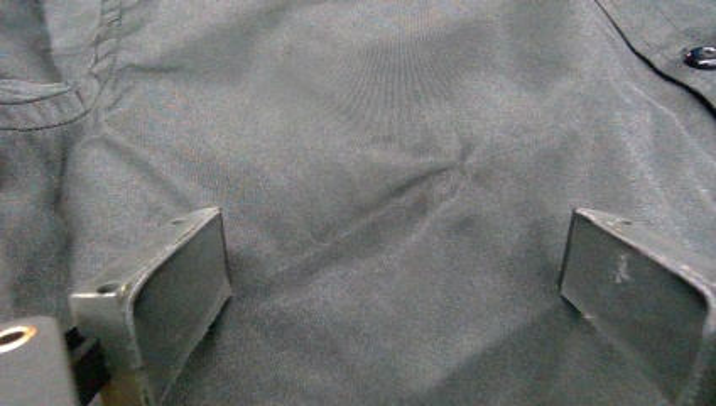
Given the surface at (522, 308) and the surface at (487, 120), the farther one from the lens is the surface at (487, 120).
Of the surface at (485, 39) and the surface at (125, 329), the more remote from the camera is the surface at (485, 39).
The segment joining the surface at (70, 237) and the surface at (125, 329) has a length of 6.5 centimetres.
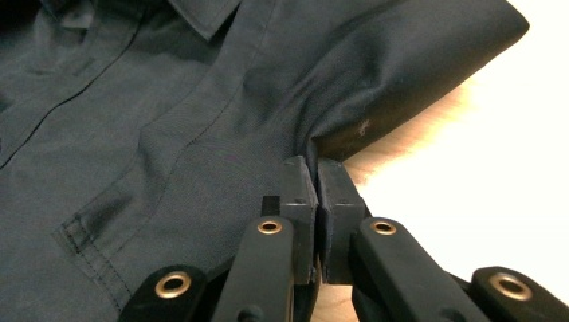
Given the surface at (408, 293) and the surface at (26, 294), the farther one from the lens is the surface at (26, 294).
Of the surface at (367, 191) and the surface at (137, 256), the more remote from the camera is the surface at (367, 191).
The segment joining the surface at (22, 97) and the surface at (367, 191) has a length of 21.1 centimetres.
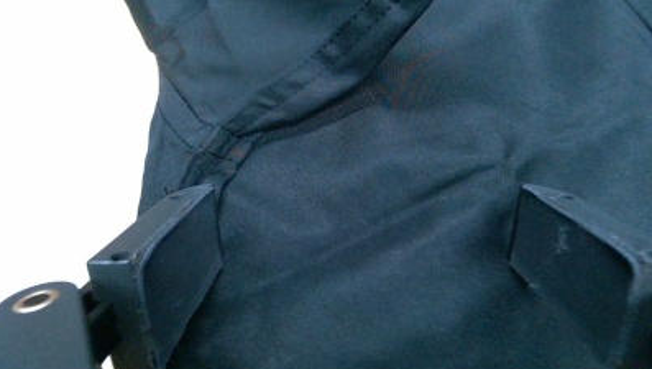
Given the surface at (99, 281) and the surface at (577, 171), the farther one from the lens is the surface at (577, 171).
The segment joining the surface at (636, 205) and the surface at (99, 281) has a length of 14.6 centimetres.
